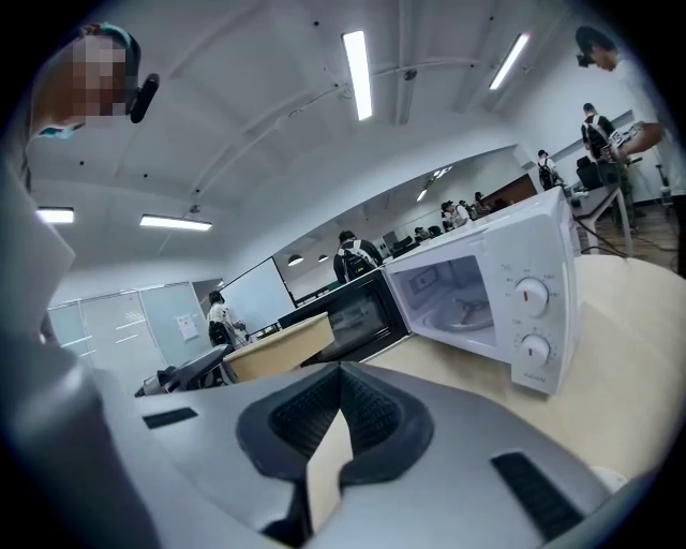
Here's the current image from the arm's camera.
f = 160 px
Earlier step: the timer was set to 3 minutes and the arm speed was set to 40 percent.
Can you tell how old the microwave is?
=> No, the photo doesn't show how old the microwave is.
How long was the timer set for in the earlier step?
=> 3 minutes
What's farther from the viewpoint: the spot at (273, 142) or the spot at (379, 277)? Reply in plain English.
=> Ranking the spot at (273, 142) and the spot at (379, 277) by depth, the farther comes out as the spot at (273, 142).
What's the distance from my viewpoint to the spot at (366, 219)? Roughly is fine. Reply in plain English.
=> Measured from the camera, the spot at (366, 219) is 3.9 m away.
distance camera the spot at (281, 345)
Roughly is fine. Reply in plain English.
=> Along the camera's viewing axis, the spot at (281, 345) is 0.2 m out.
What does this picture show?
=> A gripper is in front of a white microwave with its door open on a table, in a bright room with several people in the background.
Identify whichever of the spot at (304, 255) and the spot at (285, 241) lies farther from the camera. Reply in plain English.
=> As for the spot at (304, 255) and the spot at (285, 241), the farther away is the spot at (304, 255).
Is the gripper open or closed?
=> Slightly open
